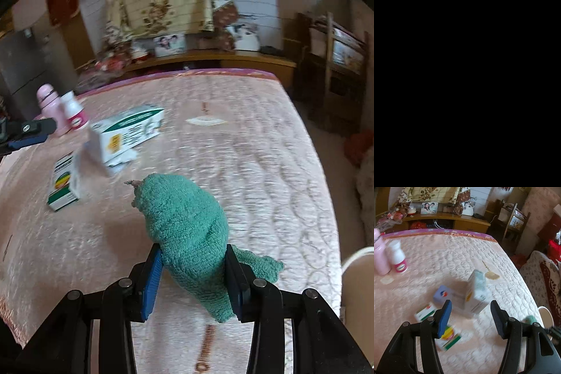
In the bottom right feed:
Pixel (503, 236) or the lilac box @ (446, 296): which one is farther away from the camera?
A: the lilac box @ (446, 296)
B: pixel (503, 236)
B
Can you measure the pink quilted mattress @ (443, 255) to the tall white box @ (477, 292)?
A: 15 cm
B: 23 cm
B
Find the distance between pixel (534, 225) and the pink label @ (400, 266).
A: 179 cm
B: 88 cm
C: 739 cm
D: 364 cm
A
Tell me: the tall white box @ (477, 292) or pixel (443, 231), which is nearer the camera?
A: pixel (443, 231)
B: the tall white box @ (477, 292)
B
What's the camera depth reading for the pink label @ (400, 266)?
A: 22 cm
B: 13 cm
A
